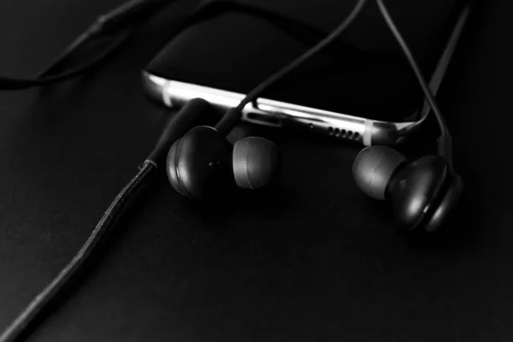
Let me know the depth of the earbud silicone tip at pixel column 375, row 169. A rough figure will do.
19 centimetres
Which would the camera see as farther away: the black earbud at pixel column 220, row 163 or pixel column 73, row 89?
pixel column 73, row 89
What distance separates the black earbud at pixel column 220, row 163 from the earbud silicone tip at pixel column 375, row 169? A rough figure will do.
3 centimetres
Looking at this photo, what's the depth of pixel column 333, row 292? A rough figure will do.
18 centimetres
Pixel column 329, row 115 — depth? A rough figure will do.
21 centimetres
